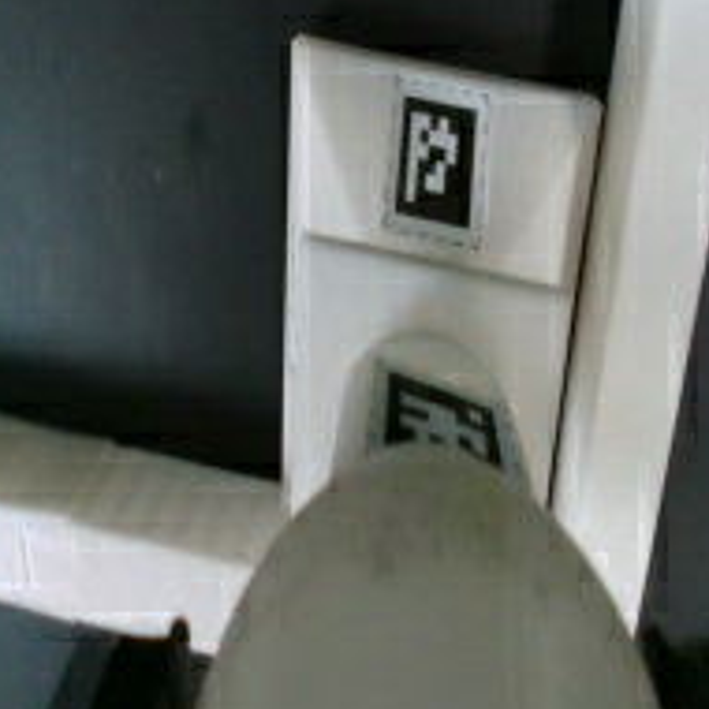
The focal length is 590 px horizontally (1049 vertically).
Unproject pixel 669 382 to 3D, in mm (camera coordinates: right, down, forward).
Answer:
(80, 4, 148)

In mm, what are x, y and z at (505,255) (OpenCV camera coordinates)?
(42, -15, 161)

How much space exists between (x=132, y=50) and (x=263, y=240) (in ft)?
0.163

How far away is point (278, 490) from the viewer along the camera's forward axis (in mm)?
205

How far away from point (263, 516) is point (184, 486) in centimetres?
2.8

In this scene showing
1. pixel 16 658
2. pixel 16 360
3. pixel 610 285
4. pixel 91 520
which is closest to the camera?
pixel 610 285

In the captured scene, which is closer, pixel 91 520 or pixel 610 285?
pixel 610 285

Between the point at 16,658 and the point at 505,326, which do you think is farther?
the point at 16,658

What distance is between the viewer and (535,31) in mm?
165

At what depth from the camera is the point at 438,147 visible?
0.158 m

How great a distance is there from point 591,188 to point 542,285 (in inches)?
1.01

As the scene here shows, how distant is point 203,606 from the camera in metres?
0.186

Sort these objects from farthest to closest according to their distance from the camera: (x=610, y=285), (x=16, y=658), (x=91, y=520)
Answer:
(x=16, y=658) > (x=91, y=520) > (x=610, y=285)

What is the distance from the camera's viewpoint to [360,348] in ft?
0.543

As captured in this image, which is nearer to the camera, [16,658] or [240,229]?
[240,229]

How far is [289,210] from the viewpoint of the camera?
0.556 feet

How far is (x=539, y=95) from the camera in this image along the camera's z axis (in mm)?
155

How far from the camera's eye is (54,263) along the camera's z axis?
201 millimetres

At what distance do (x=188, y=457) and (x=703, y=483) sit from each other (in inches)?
6.79

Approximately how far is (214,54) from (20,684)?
170 mm

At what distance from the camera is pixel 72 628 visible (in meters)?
0.234

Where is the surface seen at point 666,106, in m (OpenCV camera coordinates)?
(0.072, -0.032, 0.135)

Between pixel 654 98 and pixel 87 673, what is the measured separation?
5.21 inches
